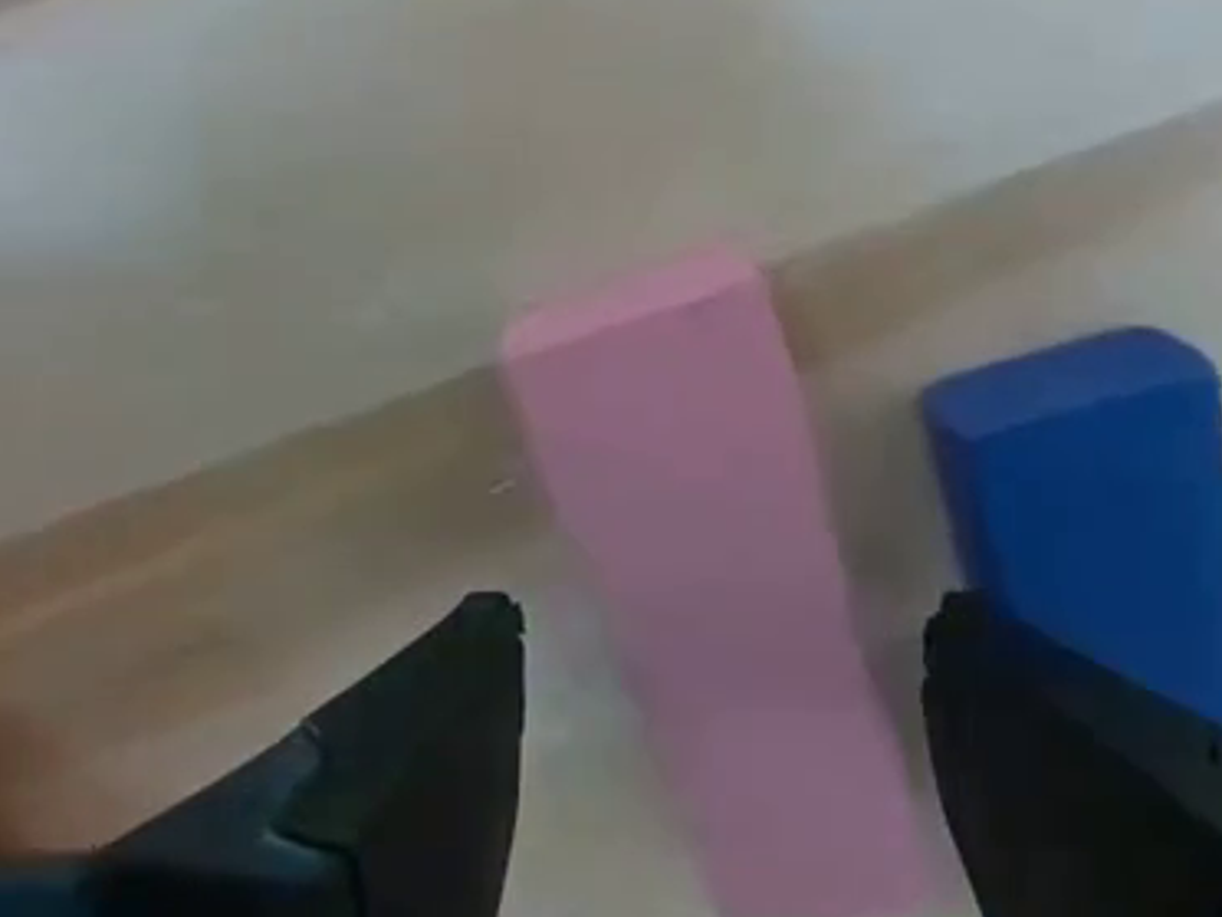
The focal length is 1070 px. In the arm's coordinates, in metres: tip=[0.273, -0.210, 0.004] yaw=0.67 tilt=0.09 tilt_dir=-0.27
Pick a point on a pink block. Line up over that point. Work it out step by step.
Pink block: at (701, 622)
Going straight down, the gripper lands at: (728, 635)
Gap right in the picture ≈ -0.003 m
Gap up in the picture ≈ 0.001 m
Picture right, in the arm's axes = (cos(yaw), sin(yaw)) = (cos(0.67), sin(0.67)) = (0.784, 0.621)
Picture up, in the arm's axes = (-sin(yaw), cos(yaw)) = (-0.621, 0.784)
Move = gap right × picture right + gap up × picture up = -0.003 × (0.784, 0.621) + 0.001 × (-0.621, 0.784) = (-0.003, -0.001) m
Target = tip + move = (0.273, -0.210) + (-0.003, -0.001) = (0.270, -0.211) m
Distance to move = √((-0.003)² + (-0.001)²) = 0.003 m
Lined up before moving (within 0.02 m)? 0.003 < 0.02, so yes
